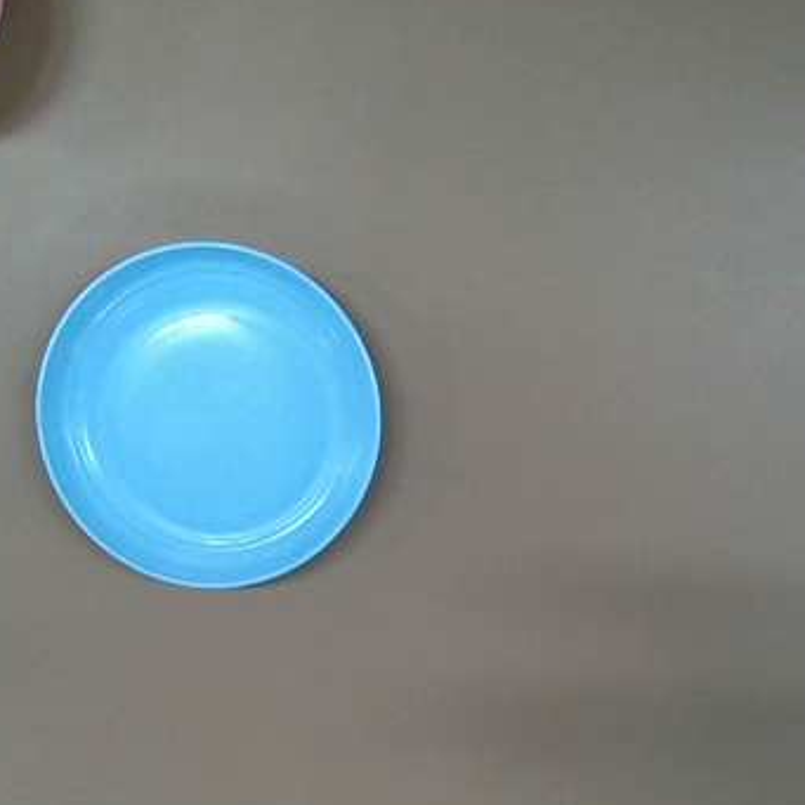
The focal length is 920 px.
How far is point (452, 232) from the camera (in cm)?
52.3
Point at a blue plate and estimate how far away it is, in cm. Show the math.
Location: (206, 388)
Edges: (207, 244), (207, 586)
Apparent span = 586 - 244 = 342 px
Physical span ≈ 19.9 cm
Distance = focal length · physical span / apparent span = 920 · 19.9 / 342 = 53.5 cm
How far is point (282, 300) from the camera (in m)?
0.527
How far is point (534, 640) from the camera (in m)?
0.575
